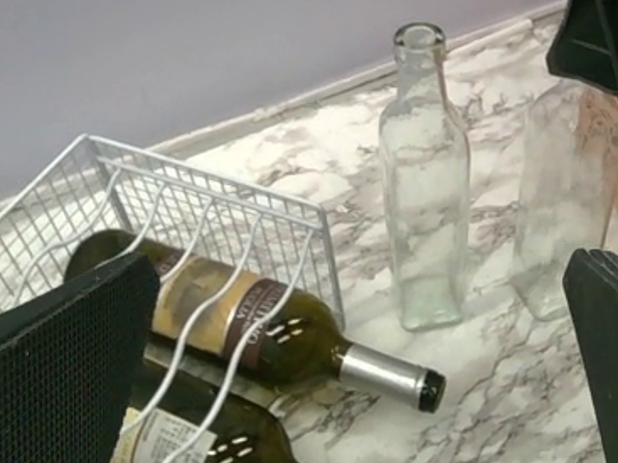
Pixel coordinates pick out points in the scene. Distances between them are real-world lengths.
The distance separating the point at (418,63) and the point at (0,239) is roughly 45.6 cm.
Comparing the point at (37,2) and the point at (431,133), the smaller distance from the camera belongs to the point at (431,133).
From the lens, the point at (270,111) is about 78.1 cm away.
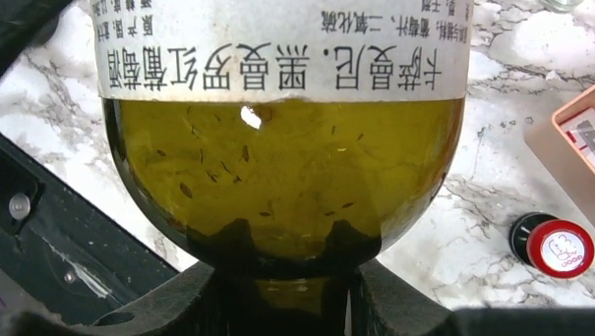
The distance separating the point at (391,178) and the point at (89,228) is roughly 45.3 cm.
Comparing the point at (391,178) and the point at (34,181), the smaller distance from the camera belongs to the point at (391,178).
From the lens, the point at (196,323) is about 7.8 cm away.
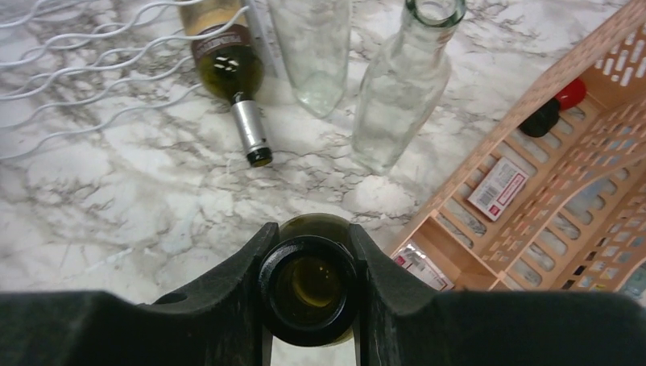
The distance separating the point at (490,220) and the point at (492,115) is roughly 13.0 cm.
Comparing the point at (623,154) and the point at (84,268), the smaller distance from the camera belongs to the point at (623,154).
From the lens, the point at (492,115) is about 42.3 cm away.
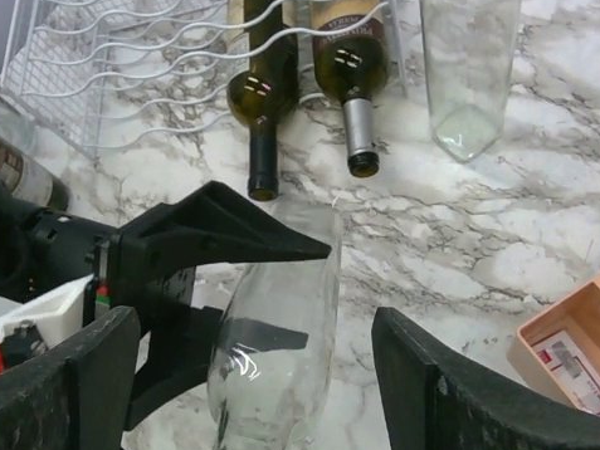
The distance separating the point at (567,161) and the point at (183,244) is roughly 38.7 cm.
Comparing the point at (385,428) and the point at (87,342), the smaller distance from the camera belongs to the point at (87,342).
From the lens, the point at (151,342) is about 30.5 cm away.
